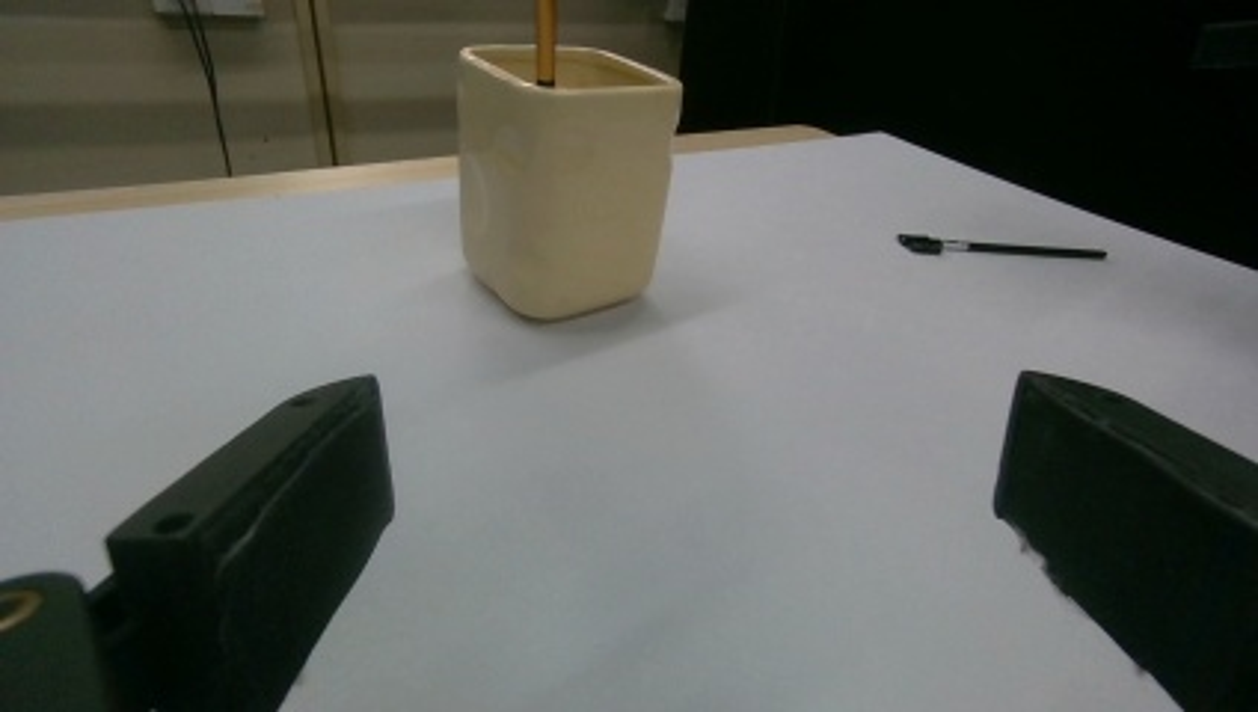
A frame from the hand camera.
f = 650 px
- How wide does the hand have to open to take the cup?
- Looks like 3.8 inches.
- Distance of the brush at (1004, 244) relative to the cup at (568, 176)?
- Around 13.9 inches, point to point.
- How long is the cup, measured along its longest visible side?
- around 5.4 inches
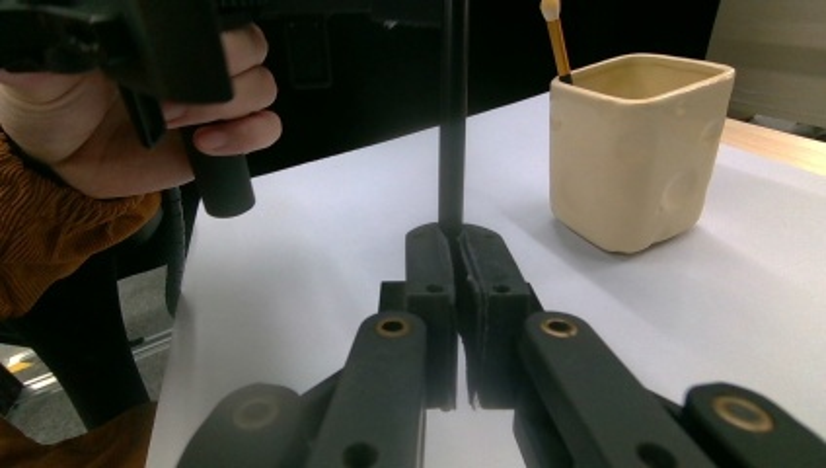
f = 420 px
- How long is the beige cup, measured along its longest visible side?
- around 5.3 inches
